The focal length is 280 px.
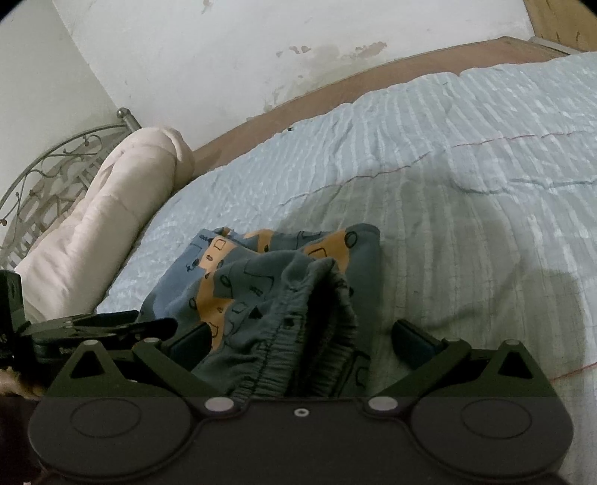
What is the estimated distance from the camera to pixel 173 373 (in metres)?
0.067

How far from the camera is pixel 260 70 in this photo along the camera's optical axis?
1.127m

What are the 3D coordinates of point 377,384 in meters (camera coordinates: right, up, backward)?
(0.034, -0.059, -0.115)

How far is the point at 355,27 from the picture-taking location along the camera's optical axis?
2.865 ft

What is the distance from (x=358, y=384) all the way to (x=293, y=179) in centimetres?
27.9

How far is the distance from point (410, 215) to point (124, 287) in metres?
0.472

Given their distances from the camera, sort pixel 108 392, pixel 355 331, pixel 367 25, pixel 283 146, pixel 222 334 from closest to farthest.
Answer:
pixel 108 392 < pixel 355 331 < pixel 222 334 < pixel 283 146 < pixel 367 25

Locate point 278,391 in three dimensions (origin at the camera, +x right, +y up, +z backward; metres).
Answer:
(-0.010, -0.056, -0.106)

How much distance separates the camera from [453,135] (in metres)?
0.230

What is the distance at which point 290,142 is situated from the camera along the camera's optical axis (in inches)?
18.02

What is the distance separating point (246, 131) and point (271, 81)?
13.06 inches

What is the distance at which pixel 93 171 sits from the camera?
1205 millimetres

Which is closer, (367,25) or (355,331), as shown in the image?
(355,331)

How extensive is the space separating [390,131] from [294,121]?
61.1 centimetres

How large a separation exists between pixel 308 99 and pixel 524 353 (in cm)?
116.5

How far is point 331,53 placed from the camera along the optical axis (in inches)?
39.22

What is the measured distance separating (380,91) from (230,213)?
0.348m

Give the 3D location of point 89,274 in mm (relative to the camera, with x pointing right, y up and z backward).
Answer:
(-428, -37, -438)

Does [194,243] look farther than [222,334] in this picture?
Yes

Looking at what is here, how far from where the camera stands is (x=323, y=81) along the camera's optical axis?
1112 millimetres

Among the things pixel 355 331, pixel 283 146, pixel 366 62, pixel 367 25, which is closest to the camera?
pixel 355 331

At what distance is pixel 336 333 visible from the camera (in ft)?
0.411

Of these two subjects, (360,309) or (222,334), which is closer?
(360,309)
